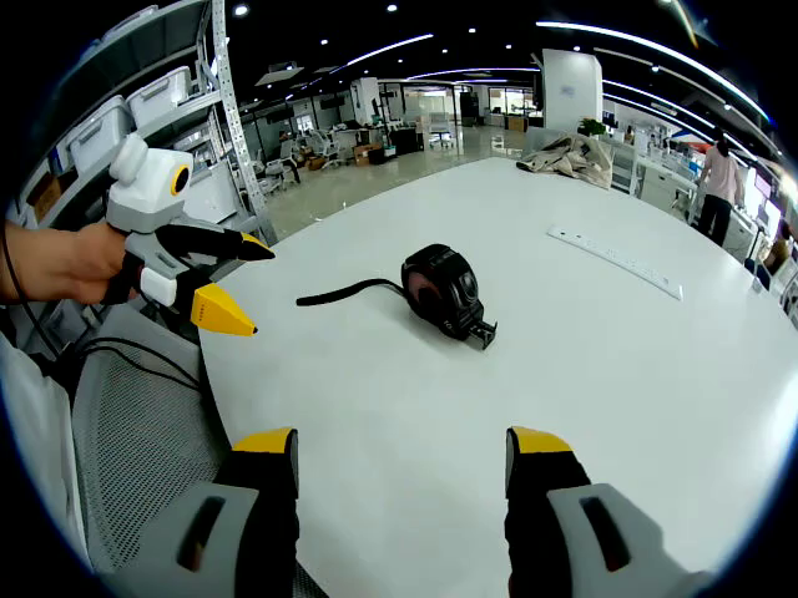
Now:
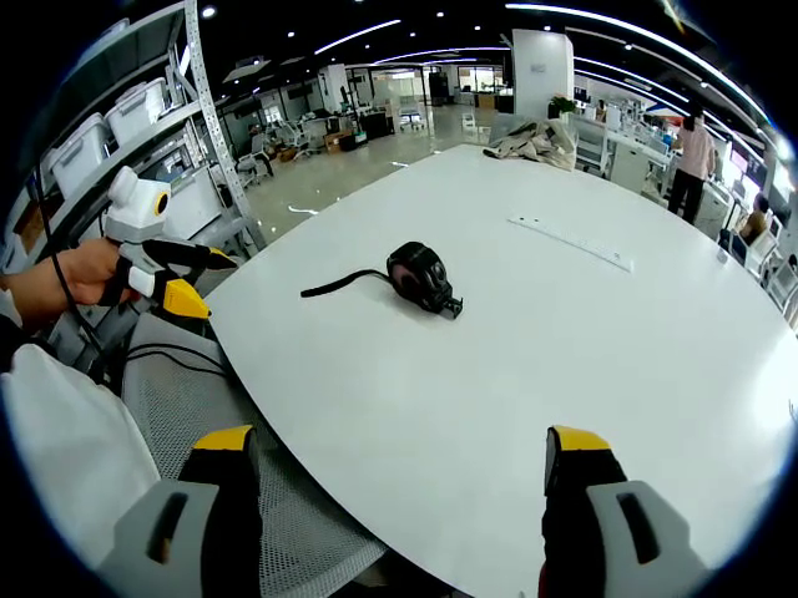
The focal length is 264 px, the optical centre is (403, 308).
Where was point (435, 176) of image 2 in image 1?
[465, 185]
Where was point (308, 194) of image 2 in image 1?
[334, 205]
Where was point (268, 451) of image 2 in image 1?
hidden
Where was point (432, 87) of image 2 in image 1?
[462, 107]
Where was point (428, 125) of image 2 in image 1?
[457, 144]
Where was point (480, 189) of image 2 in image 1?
[515, 201]
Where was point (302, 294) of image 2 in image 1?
[298, 302]
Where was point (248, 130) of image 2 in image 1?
[279, 136]
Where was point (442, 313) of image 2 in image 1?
[468, 340]
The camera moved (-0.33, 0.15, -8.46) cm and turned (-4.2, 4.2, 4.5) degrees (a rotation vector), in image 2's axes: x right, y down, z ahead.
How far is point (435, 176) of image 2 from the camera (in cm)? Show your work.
Match in image 1: (465, 185)
Lens distortion: too large to triangulate
Estimated depth: about 73.8 cm
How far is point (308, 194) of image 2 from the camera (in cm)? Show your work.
Match in image 1: (334, 205)
Lens distortion: too large to triangulate
Estimated depth: about 271.8 cm
